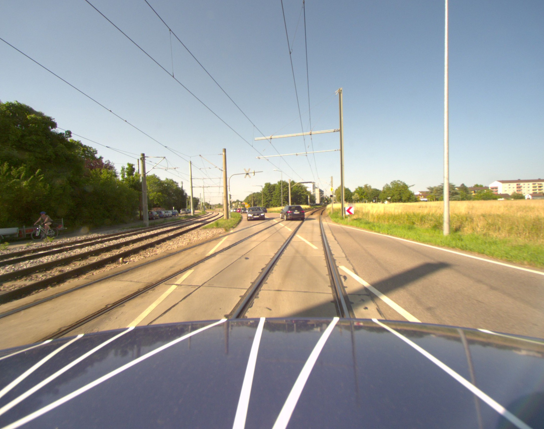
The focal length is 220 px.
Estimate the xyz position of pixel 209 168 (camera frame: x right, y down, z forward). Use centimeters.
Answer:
(-641, -473, 2187)

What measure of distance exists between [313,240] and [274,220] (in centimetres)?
1154

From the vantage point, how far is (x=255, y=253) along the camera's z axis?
24.4 ft

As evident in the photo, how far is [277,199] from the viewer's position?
259 feet

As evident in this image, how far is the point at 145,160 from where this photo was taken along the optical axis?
2121cm

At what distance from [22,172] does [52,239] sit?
4627 millimetres

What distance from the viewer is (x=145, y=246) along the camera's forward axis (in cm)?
1052

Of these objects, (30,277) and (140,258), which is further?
(140,258)

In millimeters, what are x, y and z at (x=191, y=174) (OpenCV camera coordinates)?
(-16092, -7892, 42183)

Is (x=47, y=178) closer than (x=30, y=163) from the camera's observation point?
No

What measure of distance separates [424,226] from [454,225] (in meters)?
1.18

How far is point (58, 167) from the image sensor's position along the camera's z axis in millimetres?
17849

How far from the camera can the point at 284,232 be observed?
12069mm

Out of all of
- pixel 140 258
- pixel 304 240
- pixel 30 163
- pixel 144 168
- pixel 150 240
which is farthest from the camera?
pixel 144 168

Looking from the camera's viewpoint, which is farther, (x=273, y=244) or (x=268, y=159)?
(x=268, y=159)

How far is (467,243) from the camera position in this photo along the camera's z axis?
676 centimetres

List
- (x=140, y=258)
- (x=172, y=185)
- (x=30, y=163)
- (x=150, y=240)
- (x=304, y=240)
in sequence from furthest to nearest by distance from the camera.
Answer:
(x=172, y=185) > (x=30, y=163) > (x=150, y=240) > (x=304, y=240) > (x=140, y=258)

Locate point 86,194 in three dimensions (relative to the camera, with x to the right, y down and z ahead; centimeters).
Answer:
(-1897, -201, 2140)

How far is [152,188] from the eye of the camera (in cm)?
6738

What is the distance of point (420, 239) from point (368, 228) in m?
4.03

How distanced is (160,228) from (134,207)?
16.5 m

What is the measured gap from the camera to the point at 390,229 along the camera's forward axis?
1001 centimetres

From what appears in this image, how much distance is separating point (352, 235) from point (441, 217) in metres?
3.59
